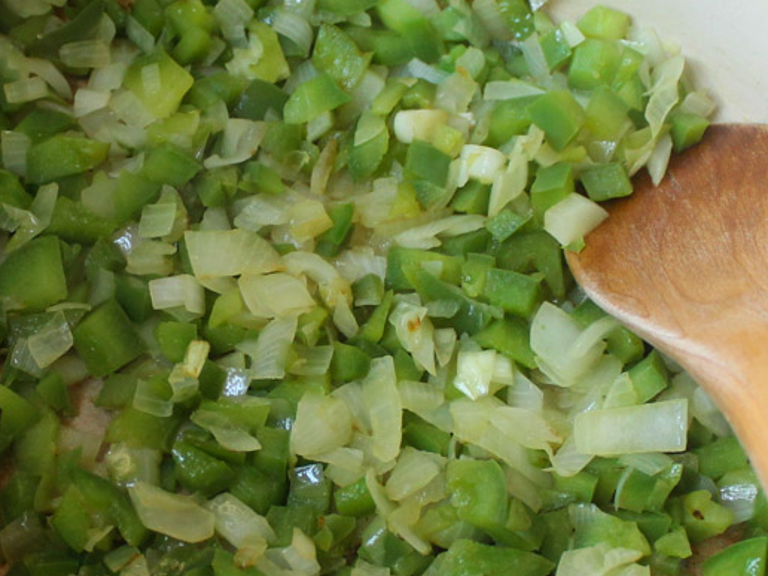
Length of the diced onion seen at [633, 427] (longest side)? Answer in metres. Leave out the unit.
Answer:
0.019
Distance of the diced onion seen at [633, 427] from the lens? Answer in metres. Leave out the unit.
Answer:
0.292
